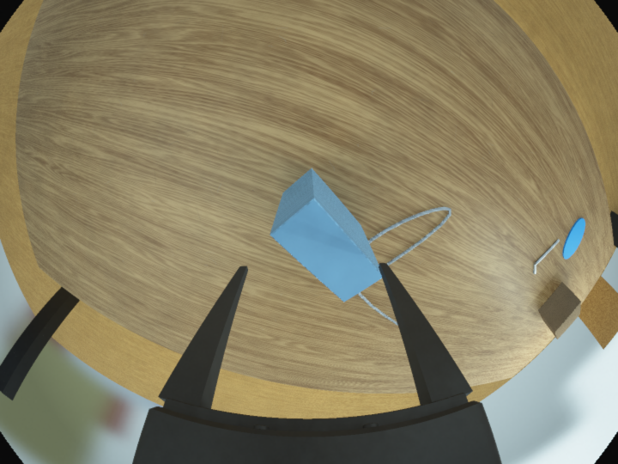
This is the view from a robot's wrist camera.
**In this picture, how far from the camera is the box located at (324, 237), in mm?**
approximately 145 mm

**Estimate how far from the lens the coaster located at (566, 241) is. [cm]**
approximately 25.2 cm

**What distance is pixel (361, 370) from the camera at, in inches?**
approximately 15.2 in

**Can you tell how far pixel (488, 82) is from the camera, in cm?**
approximately 15.8 cm

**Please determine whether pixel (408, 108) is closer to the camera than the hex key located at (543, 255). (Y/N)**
Y

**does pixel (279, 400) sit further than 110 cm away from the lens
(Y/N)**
Y

